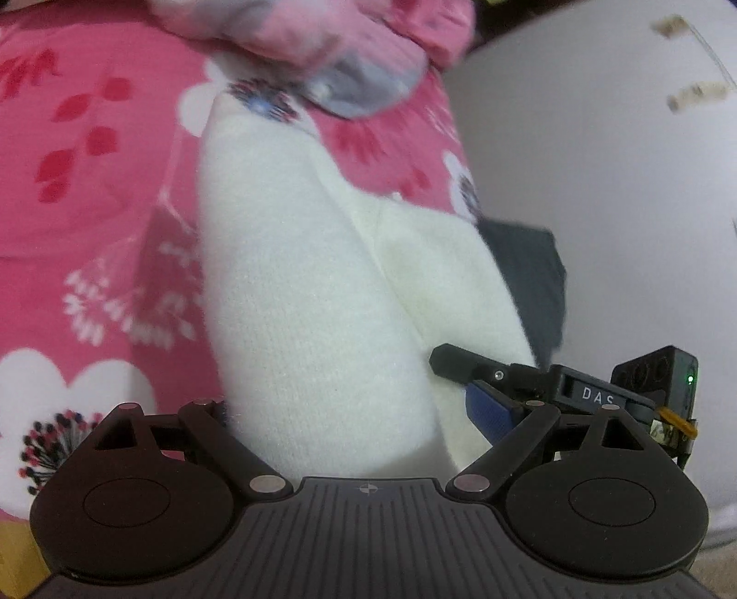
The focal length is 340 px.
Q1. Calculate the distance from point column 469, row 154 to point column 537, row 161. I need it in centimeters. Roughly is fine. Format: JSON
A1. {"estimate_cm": 41}

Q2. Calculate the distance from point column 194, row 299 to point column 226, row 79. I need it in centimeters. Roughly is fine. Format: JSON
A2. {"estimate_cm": 33}

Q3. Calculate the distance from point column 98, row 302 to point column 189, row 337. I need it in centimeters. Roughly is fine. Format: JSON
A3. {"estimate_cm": 11}

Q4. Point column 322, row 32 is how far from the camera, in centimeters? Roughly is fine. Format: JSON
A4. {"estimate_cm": 36}

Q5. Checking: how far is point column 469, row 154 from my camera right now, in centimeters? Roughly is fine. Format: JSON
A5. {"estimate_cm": 167}

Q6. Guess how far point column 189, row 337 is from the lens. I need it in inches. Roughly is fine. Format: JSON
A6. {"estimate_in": 13}

